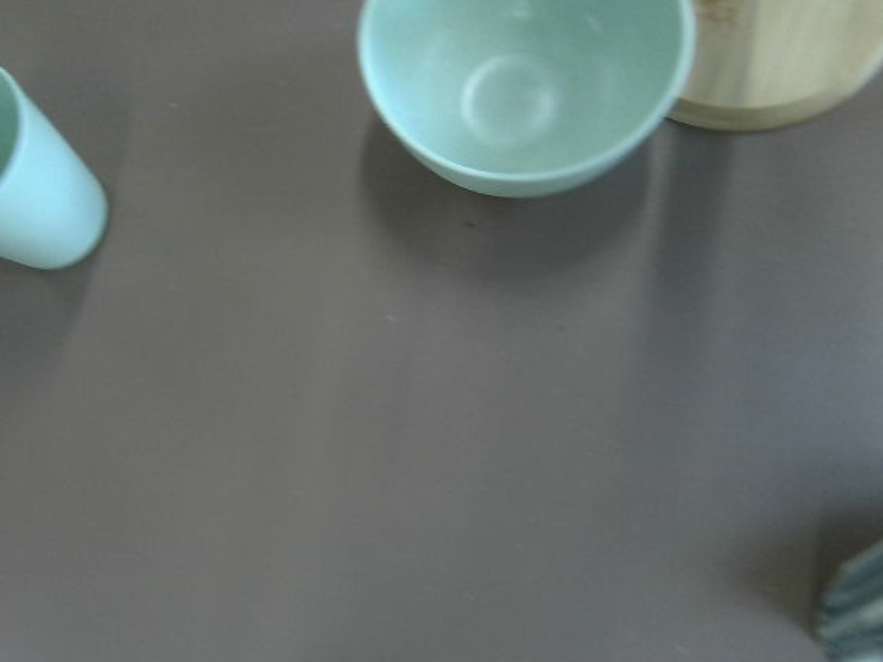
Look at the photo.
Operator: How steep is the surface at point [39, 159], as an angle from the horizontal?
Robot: approx. 82°
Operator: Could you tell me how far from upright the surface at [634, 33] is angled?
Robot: approx. 31°
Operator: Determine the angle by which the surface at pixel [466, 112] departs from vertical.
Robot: approx. 77°
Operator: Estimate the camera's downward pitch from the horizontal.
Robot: approx. 75°
